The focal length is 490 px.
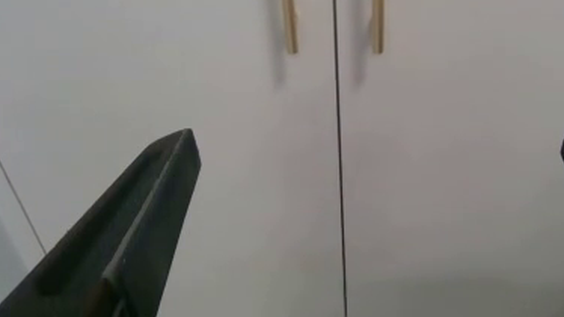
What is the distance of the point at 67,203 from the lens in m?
0.61

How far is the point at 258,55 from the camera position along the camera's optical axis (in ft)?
1.56

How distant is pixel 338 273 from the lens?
24.80 inches

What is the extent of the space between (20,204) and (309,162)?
356 millimetres

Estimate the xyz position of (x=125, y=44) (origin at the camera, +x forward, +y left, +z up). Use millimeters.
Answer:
(487, 147, 108)

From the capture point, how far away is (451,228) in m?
0.56

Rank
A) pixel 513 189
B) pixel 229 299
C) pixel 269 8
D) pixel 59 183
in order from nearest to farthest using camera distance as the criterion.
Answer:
pixel 269 8 < pixel 513 189 < pixel 59 183 < pixel 229 299

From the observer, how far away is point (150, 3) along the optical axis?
0.46 m

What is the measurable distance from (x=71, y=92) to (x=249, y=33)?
19.9 cm

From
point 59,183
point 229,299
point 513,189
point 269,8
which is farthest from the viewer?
point 229,299

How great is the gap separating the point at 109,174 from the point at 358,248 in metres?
0.30

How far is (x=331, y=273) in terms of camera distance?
0.63 metres

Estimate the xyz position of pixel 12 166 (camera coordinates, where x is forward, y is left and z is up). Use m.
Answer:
(0.590, 0.302, -0.010)

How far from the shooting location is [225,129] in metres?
0.53

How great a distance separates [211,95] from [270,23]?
9.9 cm

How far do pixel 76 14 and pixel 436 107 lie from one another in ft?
1.16

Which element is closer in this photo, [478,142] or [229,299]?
[478,142]

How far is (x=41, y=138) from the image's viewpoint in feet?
1.84

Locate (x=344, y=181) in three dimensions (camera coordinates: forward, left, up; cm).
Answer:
(54.6, -7.1, -2.7)

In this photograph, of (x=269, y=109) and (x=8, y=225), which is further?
(x=8, y=225)

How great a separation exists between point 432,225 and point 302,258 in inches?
6.65

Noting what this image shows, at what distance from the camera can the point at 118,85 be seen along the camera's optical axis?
1.684 feet

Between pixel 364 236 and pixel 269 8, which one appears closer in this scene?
pixel 269 8
